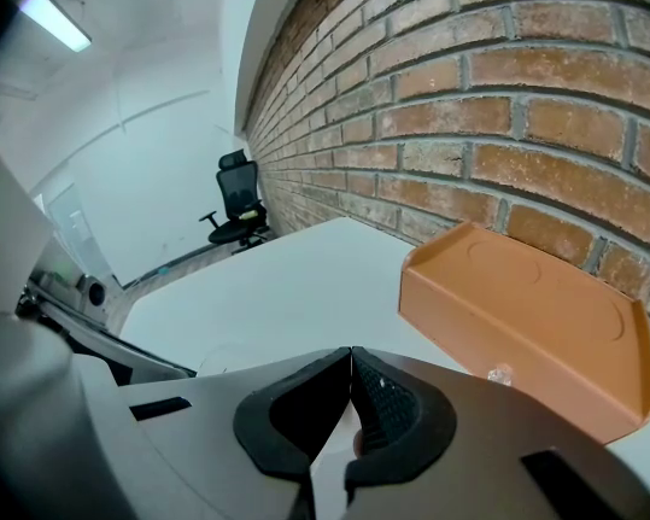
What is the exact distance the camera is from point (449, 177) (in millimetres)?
198

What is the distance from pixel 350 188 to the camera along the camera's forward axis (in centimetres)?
42.7

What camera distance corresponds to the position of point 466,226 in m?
0.182

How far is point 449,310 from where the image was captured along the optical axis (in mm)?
123

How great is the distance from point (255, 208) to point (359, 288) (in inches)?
68.28

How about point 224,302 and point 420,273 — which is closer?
point 420,273

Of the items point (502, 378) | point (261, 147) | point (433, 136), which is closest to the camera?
point (502, 378)

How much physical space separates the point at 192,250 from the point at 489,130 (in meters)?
3.040

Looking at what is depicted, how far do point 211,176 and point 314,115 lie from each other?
2.307 m

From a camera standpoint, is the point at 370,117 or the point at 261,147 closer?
the point at 370,117

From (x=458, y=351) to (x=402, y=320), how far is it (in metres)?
0.070

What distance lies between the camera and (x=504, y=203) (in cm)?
14.4

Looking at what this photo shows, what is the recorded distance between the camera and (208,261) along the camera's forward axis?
7.125 feet

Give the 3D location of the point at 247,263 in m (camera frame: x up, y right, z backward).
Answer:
(-0.007, -0.159, -0.368)

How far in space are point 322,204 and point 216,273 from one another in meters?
0.400

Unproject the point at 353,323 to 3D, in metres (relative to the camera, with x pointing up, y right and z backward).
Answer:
(-0.072, 0.032, -0.197)

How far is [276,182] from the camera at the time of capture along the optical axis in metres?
1.162

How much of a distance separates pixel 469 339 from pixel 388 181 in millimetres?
286

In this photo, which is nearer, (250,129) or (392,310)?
(392,310)

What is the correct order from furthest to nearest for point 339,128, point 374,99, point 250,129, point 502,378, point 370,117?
point 250,129 > point 339,128 > point 370,117 > point 374,99 > point 502,378

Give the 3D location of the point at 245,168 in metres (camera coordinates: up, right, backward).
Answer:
(0.906, -0.811, -1.668)

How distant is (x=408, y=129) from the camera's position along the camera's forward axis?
0.733 ft

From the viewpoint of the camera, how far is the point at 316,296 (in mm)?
249
